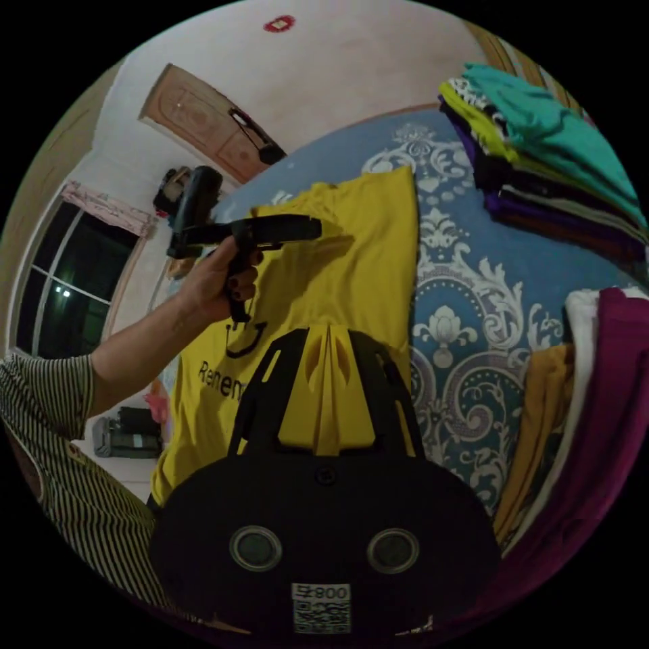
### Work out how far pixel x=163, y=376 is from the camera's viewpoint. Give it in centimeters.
roughly 67.7 centimeters

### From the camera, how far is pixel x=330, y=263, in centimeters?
roughly 27.8 centimeters

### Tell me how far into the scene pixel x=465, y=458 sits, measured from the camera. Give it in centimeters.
roughly 12.9 centimeters

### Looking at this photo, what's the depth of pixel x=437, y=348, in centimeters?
roughly 17.7 centimeters

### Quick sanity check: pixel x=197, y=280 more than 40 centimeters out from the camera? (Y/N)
N

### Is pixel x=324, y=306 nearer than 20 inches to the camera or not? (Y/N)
Y

